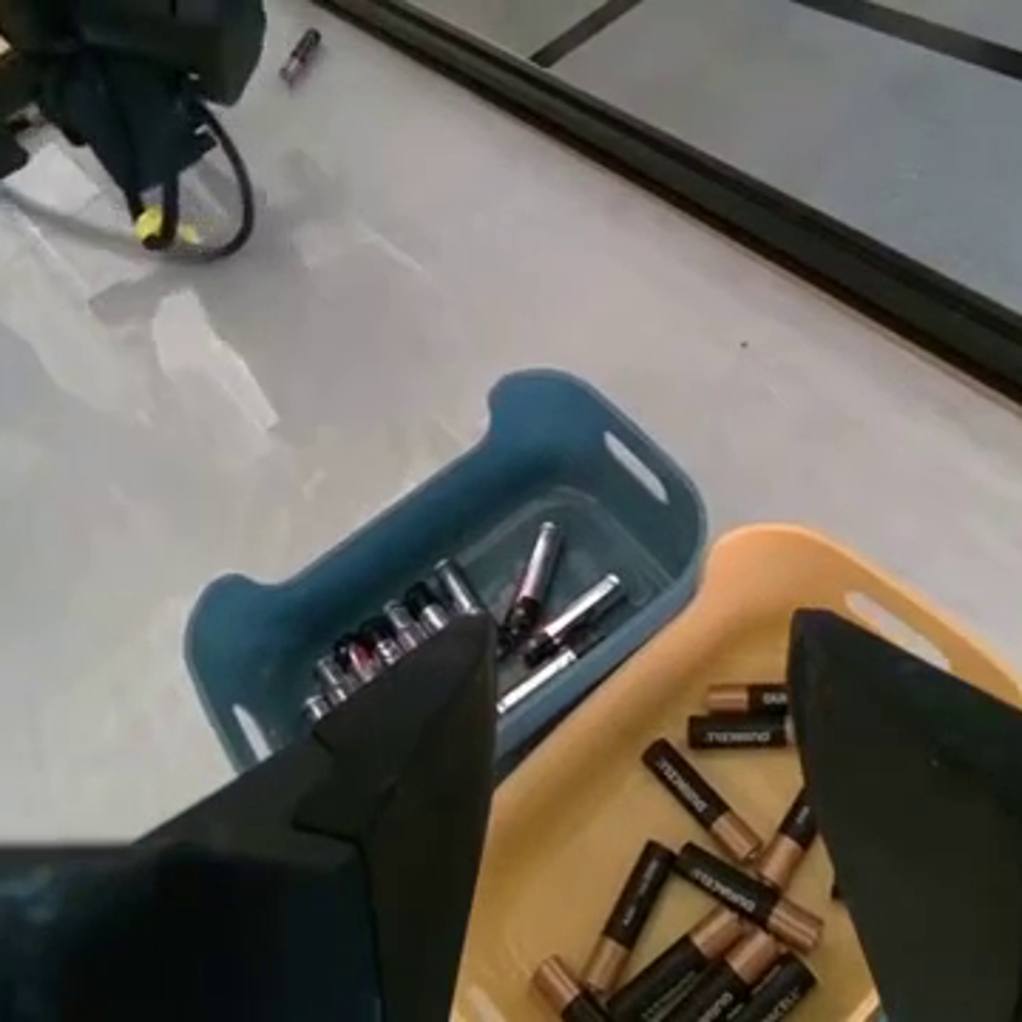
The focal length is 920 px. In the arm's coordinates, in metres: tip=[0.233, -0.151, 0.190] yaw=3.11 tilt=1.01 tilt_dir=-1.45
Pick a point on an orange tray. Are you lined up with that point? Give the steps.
Orange tray: at (577, 833)
Where the gripper would land if it went straight down: (750, 951)
Offset right in the image ≈ -0.047 m
Offset up in the image ≈ 0.036 m
Image right, in the arm's axes = (cos(yaw), sin(yaw)) = (cos(3.11), sin(3.11)) = (-1.000, 0.032)
Image up, in the arm's axes = (-sin(yaw), cos(yaw)) = (-0.032, -1.000)
Move = offset right × image right + offset up × image up = -0.047 × (-1.000, 0.032) + 0.036 × (-0.032, -1.000) = (0.046, -0.038) m
Goal = tip + move = (0.233, -0.151) + (0.046, -0.038) = (0.279, -0.189) m
Distance to move = √(0.046² + (-0.038)²) = 0.060 m
Lined up (within 0.02 m)? 0.060 ≥ 0.02, so no
